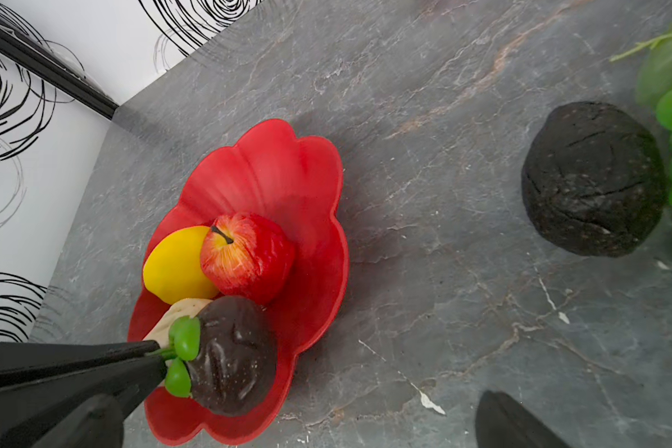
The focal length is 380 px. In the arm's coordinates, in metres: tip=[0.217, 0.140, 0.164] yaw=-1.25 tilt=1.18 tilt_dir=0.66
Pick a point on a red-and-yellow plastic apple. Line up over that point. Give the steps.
Red-and-yellow plastic apple: pixel (247, 252)
Spot straight below the gripper: (481, 440)
Error right in the picture ≈ -0.118 m
Error up in the picture ≈ 0.114 m
Picture right, in the arm's axes = (cos(yaw), sin(yaw)) = (cos(-1.25), sin(-1.25)) = (0.315, -0.949)
Picture up, in the arm's axes = (-sin(yaw), cos(yaw)) = (0.949, 0.315)
Move = error right * picture right + error up * picture up = -0.118 * (0.315, -0.949) + 0.114 * (0.949, 0.315) = (0.071, 0.148) m
New position = tip + move = (0.217, 0.140) + (0.071, 0.148) = (0.288, 0.288) m
Distance to move = sqrt(0.071^2 + 0.148^2) = 0.164 m
Already lined up (within 0.02 m)? 0.164 >= 0.02, so no
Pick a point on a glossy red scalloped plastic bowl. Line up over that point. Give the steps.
Glossy red scalloped plastic bowl: pixel (277, 175)
Spot straight below the gripper: (481, 440)
Error right in the picture ≈ -0.128 m
Error up in the picture ≈ 0.209 m
Picture right, in the arm's axes = (cos(yaw), sin(yaw)) = (cos(-1.25), sin(-1.25)) = (0.315, -0.949)
Picture up, in the arm's axes = (-sin(yaw), cos(yaw)) = (0.949, 0.315)
Move = error right * picture right + error up * picture up = -0.128 * (0.315, -0.949) + 0.209 * (0.949, 0.315) = (0.158, 0.187) m
New position = tip + move = (0.217, 0.140) + (0.158, 0.187) = (0.375, 0.327) m
Distance to move = sqrt(0.158^2 + 0.187^2) = 0.245 m
Already lined up (within 0.02 m)? 0.245 >= 0.02, so no
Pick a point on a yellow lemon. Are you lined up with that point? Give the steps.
Yellow lemon: pixel (176, 280)
Spot straight below the gripper: (481, 440)
Error right in the picture ≈ -0.212 m
Error up in the picture ≈ 0.120 m
Picture right, in the arm's axes = (cos(yaw), sin(yaw)) = (cos(-1.25), sin(-1.25)) = (0.315, -0.949)
Picture up, in the arm's axes = (-sin(yaw), cos(yaw)) = (0.949, 0.315)
Move = error right * picture right + error up * picture up = -0.212 * (0.315, -0.949) + 0.120 * (0.949, 0.315) = (0.047, 0.239) m
New position = tip + move = (0.217, 0.140) + (0.047, 0.239) = (0.264, 0.379) m
Distance to move = sqrt(0.047^2 + 0.239^2) = 0.244 m
Lined up (within 0.02 m)? 0.244 >= 0.02, so no
